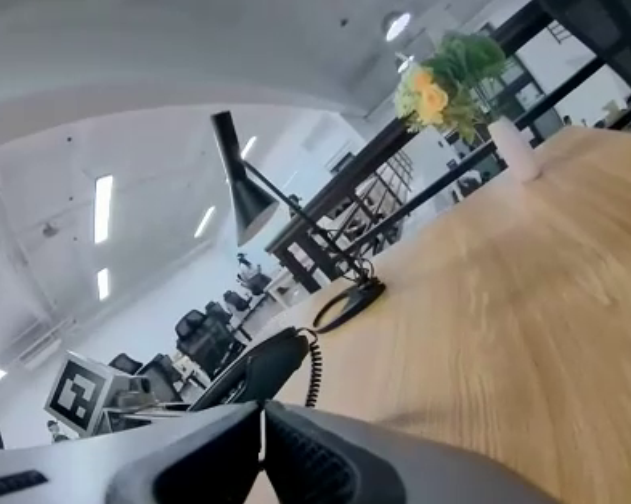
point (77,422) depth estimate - 0.11 m.
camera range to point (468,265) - 0.36 m.
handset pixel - (251,368)
